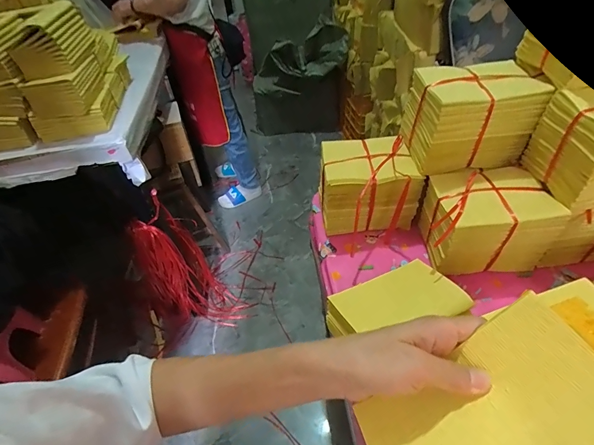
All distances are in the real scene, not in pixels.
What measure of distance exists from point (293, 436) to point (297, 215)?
3.135 feet

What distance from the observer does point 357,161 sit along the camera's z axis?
59.2 cm

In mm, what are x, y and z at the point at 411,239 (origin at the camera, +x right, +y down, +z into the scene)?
(210, 30, 633)

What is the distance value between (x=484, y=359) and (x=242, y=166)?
1.521 metres

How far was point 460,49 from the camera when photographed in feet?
3.573

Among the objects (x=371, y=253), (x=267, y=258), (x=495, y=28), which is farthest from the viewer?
(x=267, y=258)

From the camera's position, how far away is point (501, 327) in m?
0.247

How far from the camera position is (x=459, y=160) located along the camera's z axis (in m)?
0.551

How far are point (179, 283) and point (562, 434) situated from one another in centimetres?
112.8

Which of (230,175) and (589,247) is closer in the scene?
(589,247)

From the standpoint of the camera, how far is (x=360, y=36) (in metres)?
1.523

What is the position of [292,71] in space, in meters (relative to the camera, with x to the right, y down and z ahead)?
(-0.022, -0.797, 1.827)

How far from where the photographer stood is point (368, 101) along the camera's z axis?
1689mm

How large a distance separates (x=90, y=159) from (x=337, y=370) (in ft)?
2.715

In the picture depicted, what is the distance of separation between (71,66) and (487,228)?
2.825ft

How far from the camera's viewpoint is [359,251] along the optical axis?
622 millimetres

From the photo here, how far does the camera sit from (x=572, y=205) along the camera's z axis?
1.548ft

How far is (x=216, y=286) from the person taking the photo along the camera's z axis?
1.450 meters

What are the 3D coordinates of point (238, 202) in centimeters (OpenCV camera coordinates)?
(-30.3, -10.4, 178.7)

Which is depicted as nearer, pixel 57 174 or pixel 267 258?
pixel 57 174

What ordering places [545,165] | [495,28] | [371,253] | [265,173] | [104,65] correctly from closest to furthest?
[545,165]
[371,253]
[104,65]
[495,28]
[265,173]

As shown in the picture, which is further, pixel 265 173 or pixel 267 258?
pixel 265 173

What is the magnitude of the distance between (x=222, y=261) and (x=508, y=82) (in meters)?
1.288
